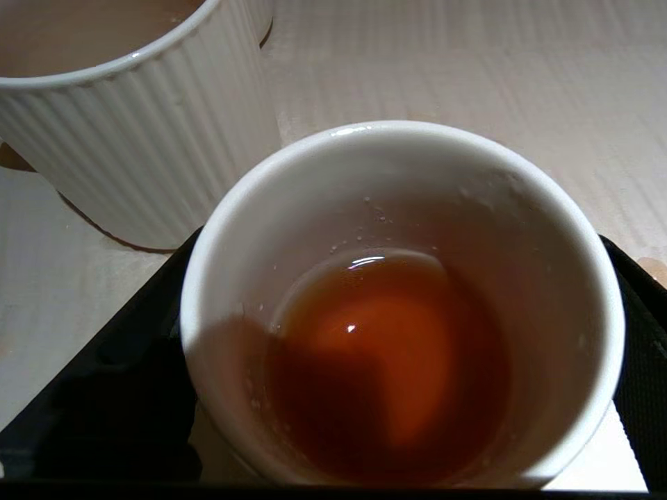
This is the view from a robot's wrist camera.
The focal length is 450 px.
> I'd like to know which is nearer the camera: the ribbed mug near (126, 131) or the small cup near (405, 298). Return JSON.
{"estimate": "small cup"}
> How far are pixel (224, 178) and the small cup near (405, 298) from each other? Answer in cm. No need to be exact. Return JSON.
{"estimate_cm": 10}
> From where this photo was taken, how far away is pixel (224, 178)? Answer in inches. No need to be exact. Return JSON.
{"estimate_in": 7}
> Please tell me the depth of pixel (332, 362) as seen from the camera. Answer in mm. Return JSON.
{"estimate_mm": 96}
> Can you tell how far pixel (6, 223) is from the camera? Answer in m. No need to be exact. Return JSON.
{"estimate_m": 0.23}
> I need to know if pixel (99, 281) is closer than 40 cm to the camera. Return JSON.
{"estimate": true}
